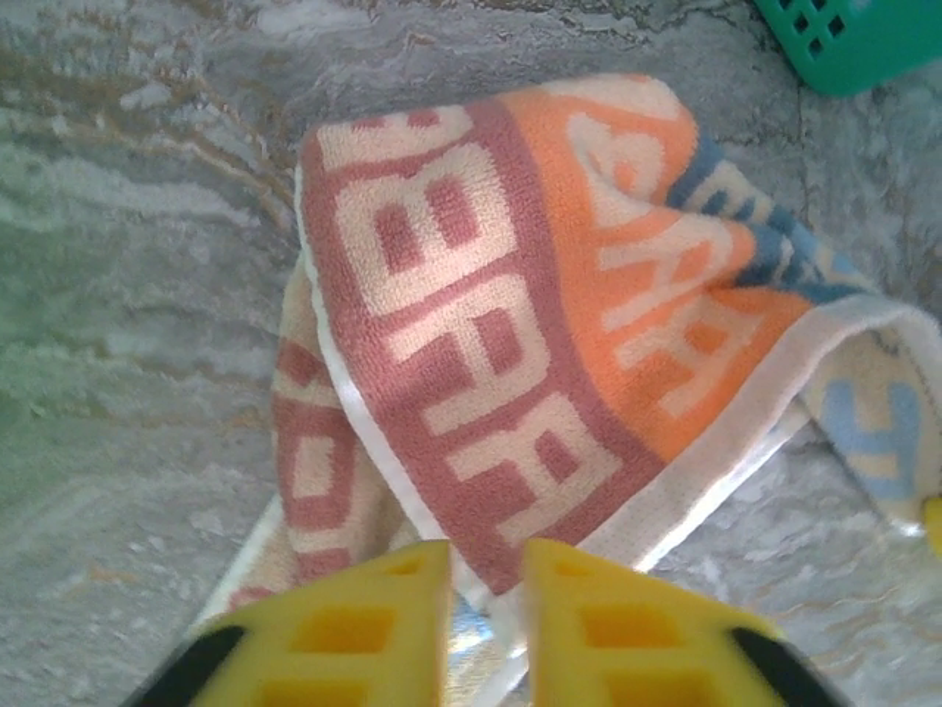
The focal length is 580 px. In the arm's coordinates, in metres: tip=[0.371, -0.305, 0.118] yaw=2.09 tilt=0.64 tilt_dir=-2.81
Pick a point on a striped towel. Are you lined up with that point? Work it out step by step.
Striped towel: at (554, 317)
Where the gripper would land if it went straight down: (453, 525)
Error right in the picture ≈ 0.028 m
Error up in the picture ≈ 0.058 m
Picture right, in the arm's axes = (cos(yaw), sin(yaw)) = (cos(2.09), sin(2.09)) = (-0.496, 0.868)
Picture up, in the arm's axes = (-sin(yaw), cos(yaw)) = (-0.868, -0.496)
Move = error right × picture right + error up × picture up = 0.028 × (-0.496, 0.868) + 0.058 × (-0.868, -0.496) = (-0.064, -0.004) m
Goal = tip + move = (0.371, -0.305) + (-0.064, -0.004) = (0.307, -0.309) m
Length of the move = √((-0.064)² + (-0.004)²) = 0.064 m
Lined up (within 0.02 m)? 0.064 ≥ 0.02, so no
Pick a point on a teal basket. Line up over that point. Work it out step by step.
Teal basket: at (845, 44)
Where the gripper would land if it went straight down: (453, 525)
Error right in the picture ≈ 0.133 m
Error up in the picture ≈ 0.157 m
Picture right, in the arm's axes = (cos(yaw), sin(yaw)) = (cos(2.09), sin(2.09)) = (-0.496, 0.868)
Picture up, in the arm's axes = (-sin(yaw), cos(yaw)) = (-0.868, -0.496)
Move = error right × picture right + error up × picture up = 0.133 × (-0.496, 0.868) + 0.157 × (-0.868, -0.496) = (-0.202, 0.038) m
Goal = tip + move = (0.371, -0.305) + (-0.202, 0.038) = (0.169, -0.267) m
Length of the move = √((-0.202)² + 0.038²) = 0.206 m
Lined up already (within 0.02 m)? 0.206 ≥ 0.02, so no
